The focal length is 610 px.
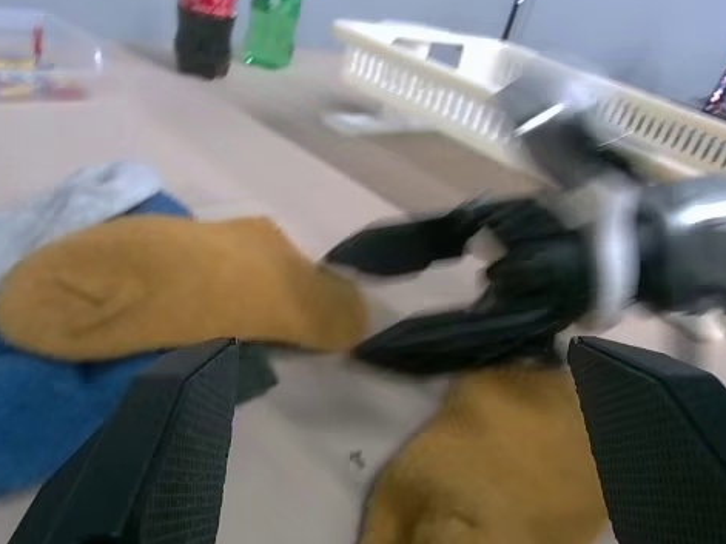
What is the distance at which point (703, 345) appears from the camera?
378mm

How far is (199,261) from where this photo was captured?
25.3 cm

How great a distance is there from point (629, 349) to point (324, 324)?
0.662 feet

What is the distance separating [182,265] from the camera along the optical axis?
245 millimetres

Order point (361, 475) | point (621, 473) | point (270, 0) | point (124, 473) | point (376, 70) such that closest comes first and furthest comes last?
1. point (124, 473)
2. point (621, 473)
3. point (361, 475)
4. point (376, 70)
5. point (270, 0)

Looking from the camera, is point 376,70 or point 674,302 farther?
point 376,70

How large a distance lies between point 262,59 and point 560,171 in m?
0.58

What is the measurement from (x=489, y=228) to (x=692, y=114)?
383 mm

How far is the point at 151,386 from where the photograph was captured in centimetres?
7.7

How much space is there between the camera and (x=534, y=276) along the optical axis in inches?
9.94

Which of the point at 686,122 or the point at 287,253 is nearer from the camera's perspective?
the point at 287,253

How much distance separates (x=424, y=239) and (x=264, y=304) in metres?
0.09

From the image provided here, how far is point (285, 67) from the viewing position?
2.578 feet

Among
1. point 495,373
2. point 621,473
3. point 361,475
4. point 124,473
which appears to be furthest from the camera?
point 495,373

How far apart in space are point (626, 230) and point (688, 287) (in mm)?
38

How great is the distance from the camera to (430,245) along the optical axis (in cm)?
30.2

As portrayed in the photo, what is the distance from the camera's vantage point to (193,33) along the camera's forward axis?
0.62 meters

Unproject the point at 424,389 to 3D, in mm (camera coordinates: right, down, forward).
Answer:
(28, 54, 272)

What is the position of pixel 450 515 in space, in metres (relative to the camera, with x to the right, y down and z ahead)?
(0.030, 0.084, 0.202)

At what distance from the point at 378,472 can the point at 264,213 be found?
22.3 cm

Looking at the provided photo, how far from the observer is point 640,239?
258mm

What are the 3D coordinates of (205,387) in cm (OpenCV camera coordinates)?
(-2.2, 1.6, 8.4)

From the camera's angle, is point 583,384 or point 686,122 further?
point 686,122
